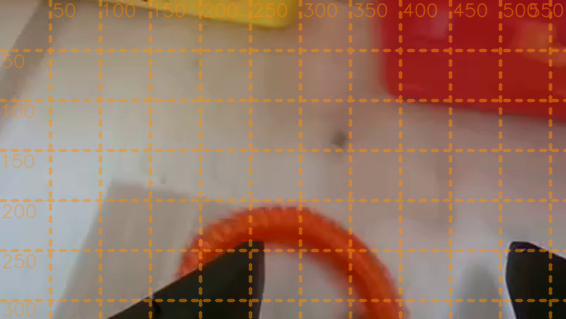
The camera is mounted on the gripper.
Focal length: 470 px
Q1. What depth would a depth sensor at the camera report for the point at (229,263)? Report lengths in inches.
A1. 4 inches

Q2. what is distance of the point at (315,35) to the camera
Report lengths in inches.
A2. 6 inches

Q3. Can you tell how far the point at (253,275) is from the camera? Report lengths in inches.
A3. 4 inches

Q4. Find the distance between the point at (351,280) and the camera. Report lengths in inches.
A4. 4 inches

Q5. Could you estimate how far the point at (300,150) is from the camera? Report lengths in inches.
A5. 5 inches

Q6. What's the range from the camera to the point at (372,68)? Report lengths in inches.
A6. 6 inches

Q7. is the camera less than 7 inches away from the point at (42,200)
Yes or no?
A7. Yes

